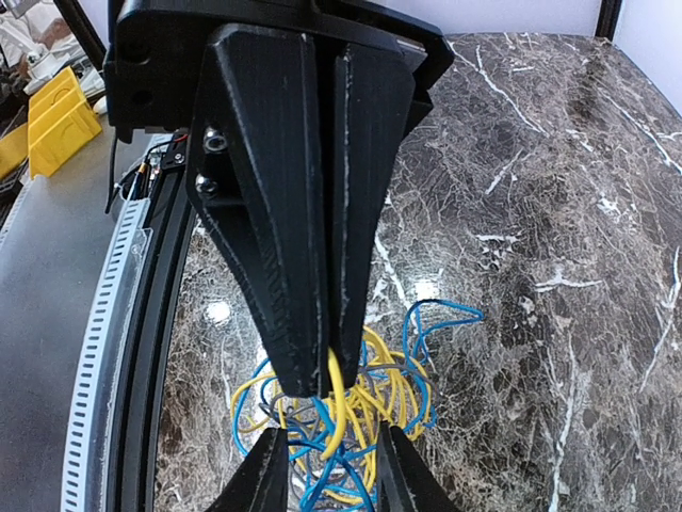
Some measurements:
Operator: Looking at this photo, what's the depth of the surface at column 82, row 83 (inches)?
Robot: About 30.5 in.
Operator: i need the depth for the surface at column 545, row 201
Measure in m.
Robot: About 0.325 m.
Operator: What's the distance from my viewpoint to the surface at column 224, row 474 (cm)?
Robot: About 25.3 cm.
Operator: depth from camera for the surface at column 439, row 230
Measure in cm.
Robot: About 33.3 cm.
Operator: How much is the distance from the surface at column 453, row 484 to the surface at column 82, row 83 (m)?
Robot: About 1.152 m.
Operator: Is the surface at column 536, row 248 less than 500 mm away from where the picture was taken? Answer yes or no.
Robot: Yes.
